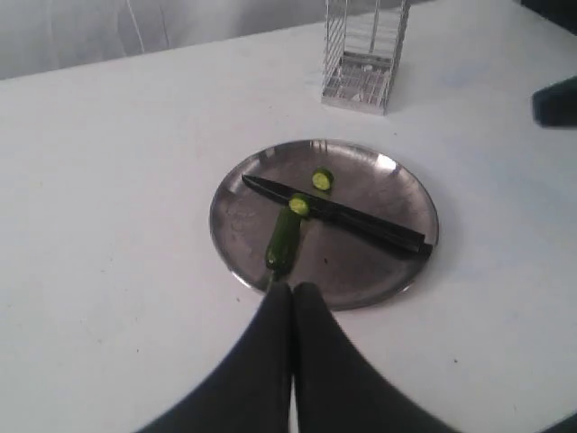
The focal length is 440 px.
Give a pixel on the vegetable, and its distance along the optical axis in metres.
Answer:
(284,242), 0.464 metres

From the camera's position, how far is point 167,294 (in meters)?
0.448

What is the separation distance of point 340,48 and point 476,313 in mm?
529

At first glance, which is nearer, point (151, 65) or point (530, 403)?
point (530, 403)

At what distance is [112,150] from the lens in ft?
1.979

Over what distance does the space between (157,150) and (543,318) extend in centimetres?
48.9

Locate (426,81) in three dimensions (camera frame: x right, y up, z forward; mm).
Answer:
(228, 187, 728)

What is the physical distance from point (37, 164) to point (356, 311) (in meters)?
0.446

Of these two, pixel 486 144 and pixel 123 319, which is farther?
pixel 486 144

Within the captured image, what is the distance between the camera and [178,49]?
2.665ft

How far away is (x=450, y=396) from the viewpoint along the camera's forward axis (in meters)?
0.373

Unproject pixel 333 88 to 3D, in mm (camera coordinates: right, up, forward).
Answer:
(72, 168, 693)

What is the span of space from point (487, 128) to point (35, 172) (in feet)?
2.016

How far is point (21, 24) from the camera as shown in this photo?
736 millimetres

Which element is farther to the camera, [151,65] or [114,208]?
[151,65]

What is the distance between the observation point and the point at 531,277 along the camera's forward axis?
460mm

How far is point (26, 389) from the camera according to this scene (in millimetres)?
378

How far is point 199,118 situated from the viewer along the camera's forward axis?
2.151ft
